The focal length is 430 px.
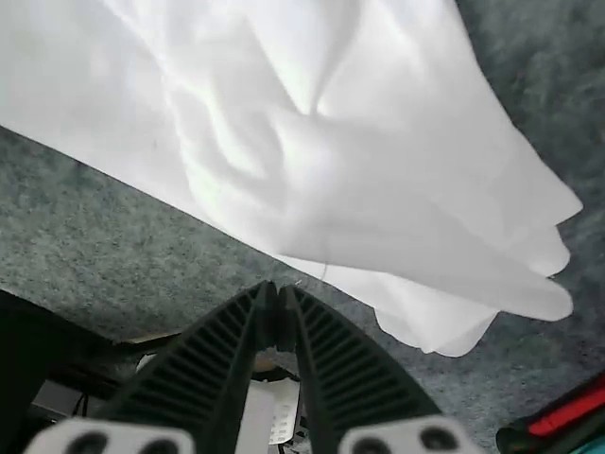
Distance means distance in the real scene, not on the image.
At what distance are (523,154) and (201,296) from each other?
16.2 cm

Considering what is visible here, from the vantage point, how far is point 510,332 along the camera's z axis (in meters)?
0.217

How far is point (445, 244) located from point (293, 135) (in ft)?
0.259

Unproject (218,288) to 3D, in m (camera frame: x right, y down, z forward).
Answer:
(-0.048, 0.031, 0.217)

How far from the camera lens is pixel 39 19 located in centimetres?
13.9

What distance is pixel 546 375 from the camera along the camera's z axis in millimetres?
238

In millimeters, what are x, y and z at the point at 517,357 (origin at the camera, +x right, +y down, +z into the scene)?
(111, 70, 230)

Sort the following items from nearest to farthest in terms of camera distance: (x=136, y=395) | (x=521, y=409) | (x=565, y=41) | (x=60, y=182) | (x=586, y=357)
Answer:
(x=136, y=395) → (x=565, y=41) → (x=60, y=182) → (x=586, y=357) → (x=521, y=409)

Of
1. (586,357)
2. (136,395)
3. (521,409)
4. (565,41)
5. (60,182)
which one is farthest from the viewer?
(521,409)

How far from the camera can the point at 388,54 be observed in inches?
5.41

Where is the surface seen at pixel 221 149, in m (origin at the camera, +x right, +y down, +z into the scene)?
(-0.035, -0.030, 0.165)

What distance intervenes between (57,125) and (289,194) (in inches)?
3.64

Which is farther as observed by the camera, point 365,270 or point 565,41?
point 365,270

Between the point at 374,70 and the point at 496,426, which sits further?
the point at 496,426

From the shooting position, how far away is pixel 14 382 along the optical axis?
8.75 inches

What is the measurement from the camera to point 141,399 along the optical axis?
84mm

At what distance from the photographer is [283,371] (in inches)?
10.25

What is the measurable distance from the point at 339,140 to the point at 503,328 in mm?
134

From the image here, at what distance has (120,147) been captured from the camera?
0.551 ft

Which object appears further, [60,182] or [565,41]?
[60,182]

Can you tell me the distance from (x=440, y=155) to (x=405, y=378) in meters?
0.093

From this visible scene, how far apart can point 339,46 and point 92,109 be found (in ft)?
0.308

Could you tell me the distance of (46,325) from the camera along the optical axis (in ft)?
0.801
